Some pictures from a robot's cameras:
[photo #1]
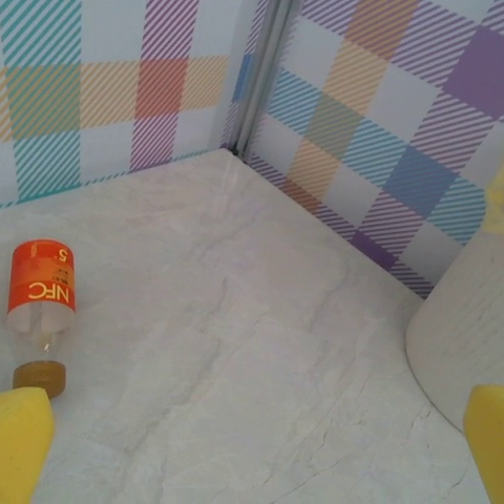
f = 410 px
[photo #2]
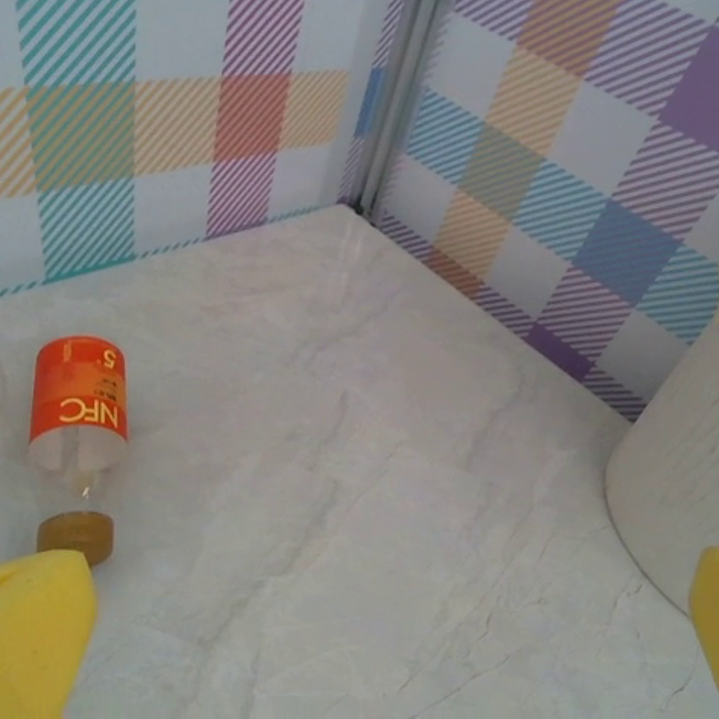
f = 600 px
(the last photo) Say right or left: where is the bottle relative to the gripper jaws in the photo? left
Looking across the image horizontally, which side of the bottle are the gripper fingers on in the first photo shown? right
